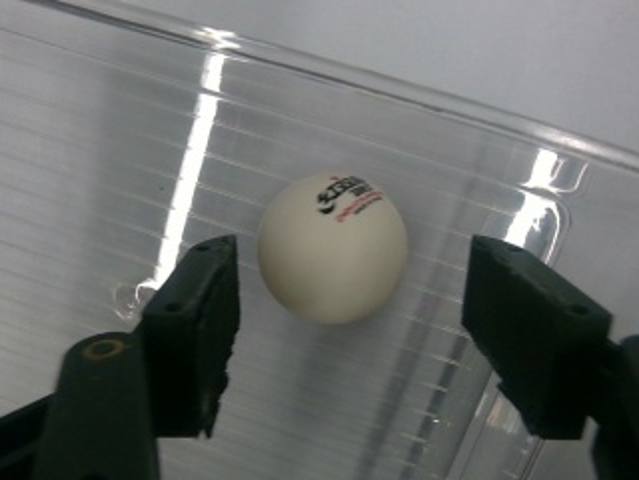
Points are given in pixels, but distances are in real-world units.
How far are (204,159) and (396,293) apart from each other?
0.259 ft

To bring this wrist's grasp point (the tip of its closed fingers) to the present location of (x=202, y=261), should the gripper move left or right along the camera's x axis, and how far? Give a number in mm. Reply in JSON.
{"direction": "left", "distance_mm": 32}

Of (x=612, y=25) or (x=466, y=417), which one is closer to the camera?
(x=612, y=25)

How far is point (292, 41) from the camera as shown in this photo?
0.446 feet

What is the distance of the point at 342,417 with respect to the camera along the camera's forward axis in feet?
0.524

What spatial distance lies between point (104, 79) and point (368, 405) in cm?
14.5

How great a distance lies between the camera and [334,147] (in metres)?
0.141

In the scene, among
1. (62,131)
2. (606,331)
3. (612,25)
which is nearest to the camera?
(606,331)

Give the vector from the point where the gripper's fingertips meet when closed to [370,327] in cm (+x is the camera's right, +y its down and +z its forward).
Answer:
(0.9, 2.3, 3.8)

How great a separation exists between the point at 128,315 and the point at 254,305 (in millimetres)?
48

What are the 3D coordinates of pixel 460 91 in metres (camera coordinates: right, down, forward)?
(0.043, -0.046, 0.134)

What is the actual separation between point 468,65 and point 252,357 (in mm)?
122

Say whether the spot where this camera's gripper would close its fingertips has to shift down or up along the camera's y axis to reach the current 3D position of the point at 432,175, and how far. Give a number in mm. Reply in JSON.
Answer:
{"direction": "up", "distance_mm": 28}

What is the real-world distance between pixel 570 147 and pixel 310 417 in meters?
0.127

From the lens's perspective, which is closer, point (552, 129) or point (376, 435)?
point (552, 129)

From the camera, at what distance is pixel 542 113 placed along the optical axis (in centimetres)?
13.3

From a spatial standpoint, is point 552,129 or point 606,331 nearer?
point 606,331

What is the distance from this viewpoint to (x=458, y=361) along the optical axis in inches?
5.94

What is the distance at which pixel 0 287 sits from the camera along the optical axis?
6.42 inches

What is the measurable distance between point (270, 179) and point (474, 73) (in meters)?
0.072

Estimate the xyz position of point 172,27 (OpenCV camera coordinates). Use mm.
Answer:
(-47, -69, 139)

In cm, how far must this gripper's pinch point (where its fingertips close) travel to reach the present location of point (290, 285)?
1.7

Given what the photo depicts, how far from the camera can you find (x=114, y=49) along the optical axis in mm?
142

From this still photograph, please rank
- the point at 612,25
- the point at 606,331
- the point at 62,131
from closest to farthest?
the point at 606,331, the point at 612,25, the point at 62,131

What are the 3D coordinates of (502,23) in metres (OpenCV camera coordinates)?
(0.054, -0.065, 0.129)

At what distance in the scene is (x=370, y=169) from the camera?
141 millimetres

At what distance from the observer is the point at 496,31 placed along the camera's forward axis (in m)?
0.130
